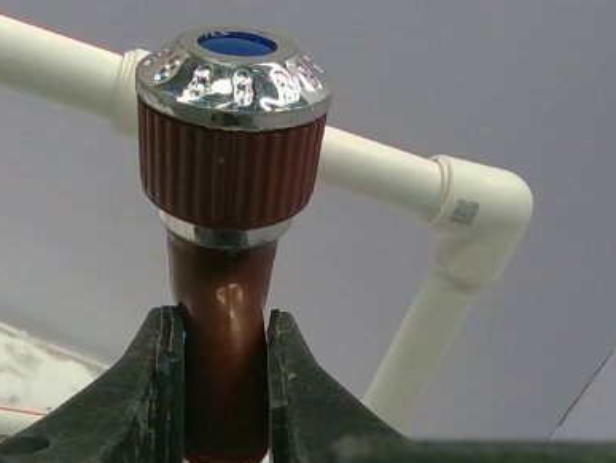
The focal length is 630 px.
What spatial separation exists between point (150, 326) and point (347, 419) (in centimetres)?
5.6

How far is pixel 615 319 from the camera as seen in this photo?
0.617m

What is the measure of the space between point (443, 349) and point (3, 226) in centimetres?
48.9

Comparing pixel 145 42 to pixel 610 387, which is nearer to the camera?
pixel 145 42

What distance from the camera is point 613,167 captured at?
0.562 meters

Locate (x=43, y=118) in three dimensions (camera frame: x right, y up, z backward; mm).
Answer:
(-248, 106, -568)

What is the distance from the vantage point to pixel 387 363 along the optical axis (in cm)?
31.4

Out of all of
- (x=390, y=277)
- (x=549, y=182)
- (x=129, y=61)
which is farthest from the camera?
(x=390, y=277)

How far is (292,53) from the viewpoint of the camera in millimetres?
114

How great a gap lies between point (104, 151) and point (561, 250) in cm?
43.5

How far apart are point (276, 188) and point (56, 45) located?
0.443 ft

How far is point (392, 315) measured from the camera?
0.626m

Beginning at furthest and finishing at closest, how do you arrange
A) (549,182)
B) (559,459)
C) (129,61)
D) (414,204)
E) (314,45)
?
(549,182) > (314,45) > (414,204) > (129,61) > (559,459)

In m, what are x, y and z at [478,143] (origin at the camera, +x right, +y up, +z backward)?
(0.147, 0.076, -0.558)

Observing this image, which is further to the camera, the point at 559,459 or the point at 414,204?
the point at 414,204

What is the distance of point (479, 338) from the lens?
2.074ft

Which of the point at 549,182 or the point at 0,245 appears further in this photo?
the point at 0,245

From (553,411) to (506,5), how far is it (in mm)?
407

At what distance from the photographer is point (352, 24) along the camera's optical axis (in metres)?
0.524

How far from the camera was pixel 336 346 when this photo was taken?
0.642m

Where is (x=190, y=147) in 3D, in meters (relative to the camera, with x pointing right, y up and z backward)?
(-0.020, 0.014, -0.105)

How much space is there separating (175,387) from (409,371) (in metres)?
0.229

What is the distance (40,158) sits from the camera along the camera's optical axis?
1.913ft
